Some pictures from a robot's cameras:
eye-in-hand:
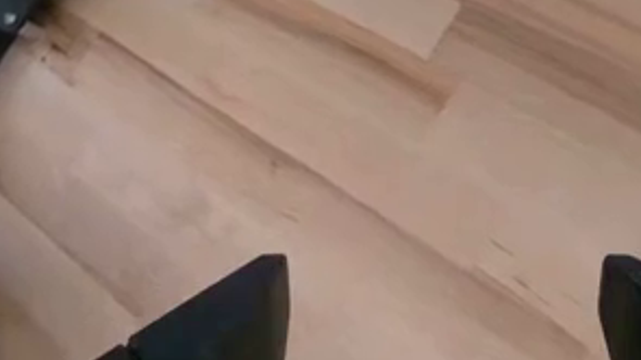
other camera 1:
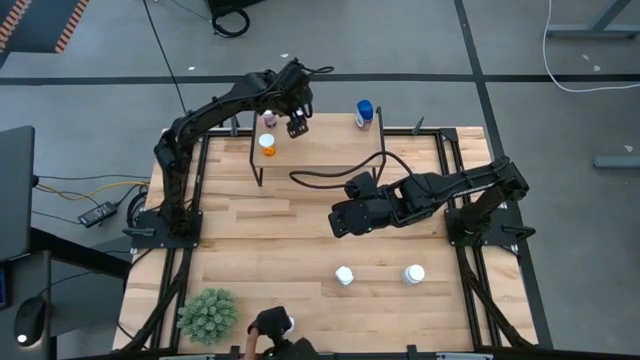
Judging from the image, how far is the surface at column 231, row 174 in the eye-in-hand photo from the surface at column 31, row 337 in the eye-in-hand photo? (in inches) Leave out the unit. 7.0
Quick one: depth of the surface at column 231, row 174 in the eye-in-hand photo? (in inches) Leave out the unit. 18.0
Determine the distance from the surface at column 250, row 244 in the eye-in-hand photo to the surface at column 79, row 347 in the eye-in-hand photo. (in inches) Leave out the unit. 5.4
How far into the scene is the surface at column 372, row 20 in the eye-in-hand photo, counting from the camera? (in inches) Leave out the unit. 17.5
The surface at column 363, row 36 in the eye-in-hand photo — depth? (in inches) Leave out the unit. 17.5
